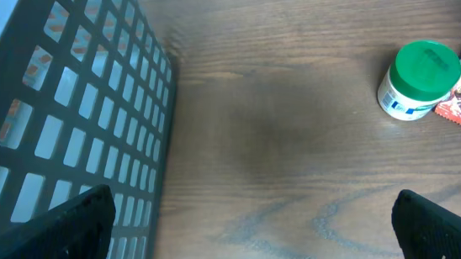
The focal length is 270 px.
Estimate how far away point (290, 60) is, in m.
0.41
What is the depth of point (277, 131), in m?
0.37
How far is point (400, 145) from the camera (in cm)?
34.3
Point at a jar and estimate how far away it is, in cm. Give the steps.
Position in the image: (421, 77)
Edge pixels: (398, 118), (440, 44)
Span in pixels = sqrt((440 - 398)^2 + (118 - 44)^2) = 85 px
True span ≈ 9.8 cm
Distance = focal length * true span / span in pixels = 270 * 9.8 / 85 = 31.1 cm
